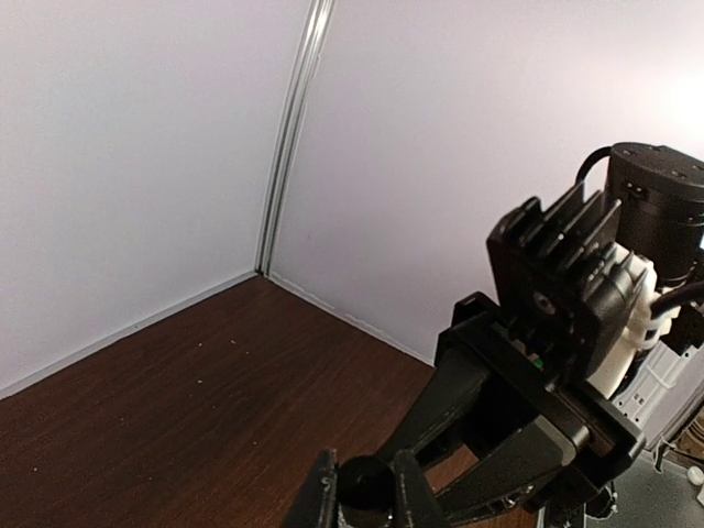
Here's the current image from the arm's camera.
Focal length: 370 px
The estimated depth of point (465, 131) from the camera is 0.601 meters.
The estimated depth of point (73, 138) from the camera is 0.360 meters.
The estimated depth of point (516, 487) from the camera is 0.099 meters.
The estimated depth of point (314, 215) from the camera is 0.795 meters.
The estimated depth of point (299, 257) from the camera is 0.842 meters.
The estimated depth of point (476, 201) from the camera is 0.628 meters.
